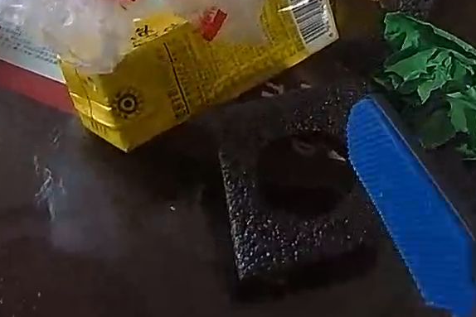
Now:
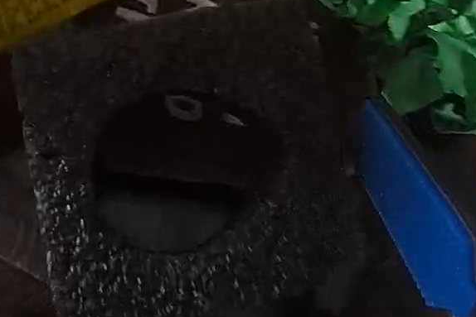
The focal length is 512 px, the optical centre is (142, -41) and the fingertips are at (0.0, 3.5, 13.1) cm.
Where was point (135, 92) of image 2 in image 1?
[280, 133]
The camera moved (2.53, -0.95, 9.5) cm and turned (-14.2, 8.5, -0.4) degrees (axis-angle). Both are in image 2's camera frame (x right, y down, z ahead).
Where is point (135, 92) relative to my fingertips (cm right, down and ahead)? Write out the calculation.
Match in image 1: (280, 133)
Lens distortion: too large to triangulate
Depth by eye: about 10.6 cm
Right of the camera = (x - centre x) * depth / focal length = (135 - 142) * 10.6 / 512 = -0.1 cm
Down from the camera = (y - centre y) * depth / focal length = (92 - (-41)) * 10.6 / 512 = 2.8 cm
From the fingertips = (right, down, depth) - fingertips = (-0.1, 2.8, 10.6) - (0.0, 3.5, 13.1) = (-0.1, -0.7, -2.5) cm
Between the fingers? maybe
